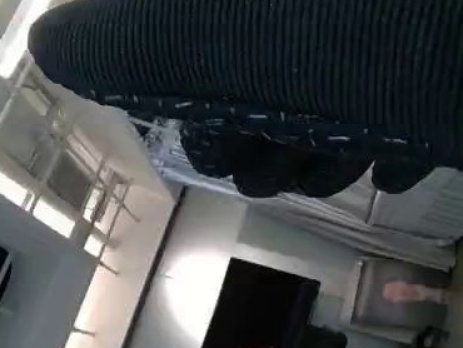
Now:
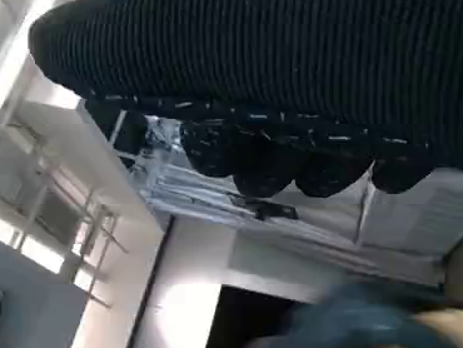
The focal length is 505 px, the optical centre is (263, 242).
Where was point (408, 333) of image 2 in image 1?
moved
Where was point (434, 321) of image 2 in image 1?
moved
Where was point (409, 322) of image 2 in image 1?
moved
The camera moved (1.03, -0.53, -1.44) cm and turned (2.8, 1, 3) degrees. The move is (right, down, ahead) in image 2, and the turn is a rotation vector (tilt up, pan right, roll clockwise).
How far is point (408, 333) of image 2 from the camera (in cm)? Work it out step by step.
Same point in image 1: it moved, so can't triangulate
Estimated depth ≈ 17.7 cm
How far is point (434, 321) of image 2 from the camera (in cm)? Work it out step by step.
Same point in image 1: it moved, so can't triangulate
Estimated depth ≈ 18.2 cm
